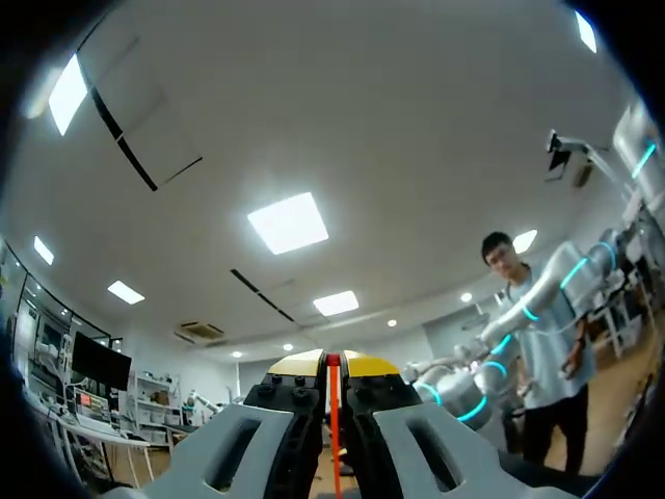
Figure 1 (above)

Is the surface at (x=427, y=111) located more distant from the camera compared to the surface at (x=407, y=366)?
nope
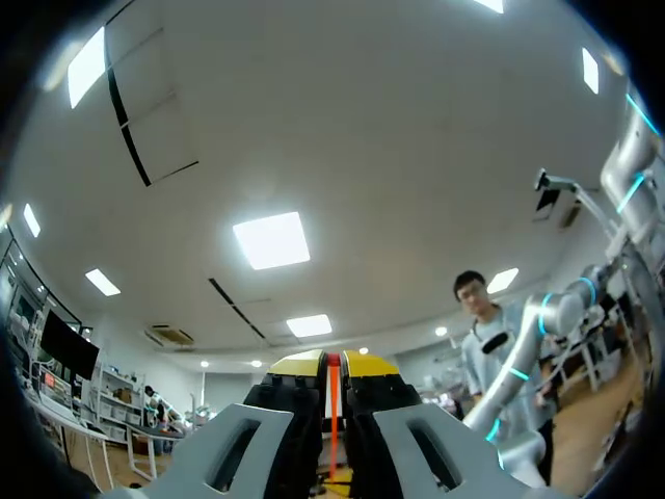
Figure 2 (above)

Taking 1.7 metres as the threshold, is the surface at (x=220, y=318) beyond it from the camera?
yep
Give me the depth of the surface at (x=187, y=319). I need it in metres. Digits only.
2.76
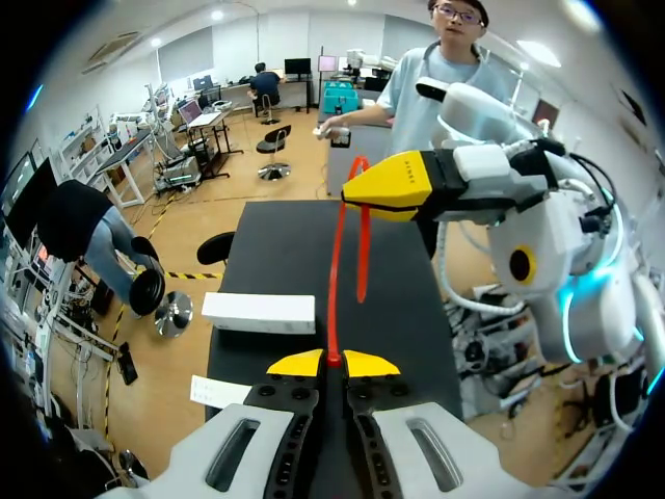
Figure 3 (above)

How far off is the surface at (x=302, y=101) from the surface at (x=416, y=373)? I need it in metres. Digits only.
4.86
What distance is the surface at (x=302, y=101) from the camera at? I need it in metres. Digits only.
3.70
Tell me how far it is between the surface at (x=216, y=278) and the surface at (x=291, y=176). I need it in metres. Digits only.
1.42
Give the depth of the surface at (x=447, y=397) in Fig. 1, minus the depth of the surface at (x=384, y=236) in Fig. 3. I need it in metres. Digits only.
-0.39
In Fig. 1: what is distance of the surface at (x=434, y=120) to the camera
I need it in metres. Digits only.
1.35
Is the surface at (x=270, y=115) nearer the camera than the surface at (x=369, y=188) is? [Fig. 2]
yep
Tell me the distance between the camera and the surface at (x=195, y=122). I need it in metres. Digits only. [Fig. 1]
1.04
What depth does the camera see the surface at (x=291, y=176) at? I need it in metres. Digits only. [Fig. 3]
2.34
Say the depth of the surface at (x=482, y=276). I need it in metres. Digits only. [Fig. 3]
1.67
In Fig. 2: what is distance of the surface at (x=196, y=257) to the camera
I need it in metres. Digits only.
1.94
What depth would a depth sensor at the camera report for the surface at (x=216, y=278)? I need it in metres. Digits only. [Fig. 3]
1.50
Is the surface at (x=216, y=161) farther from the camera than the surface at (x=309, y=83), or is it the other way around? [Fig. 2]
surface at (x=216, y=161)
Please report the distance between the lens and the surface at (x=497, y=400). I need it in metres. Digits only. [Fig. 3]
0.78
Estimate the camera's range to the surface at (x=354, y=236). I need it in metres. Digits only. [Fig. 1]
2.31
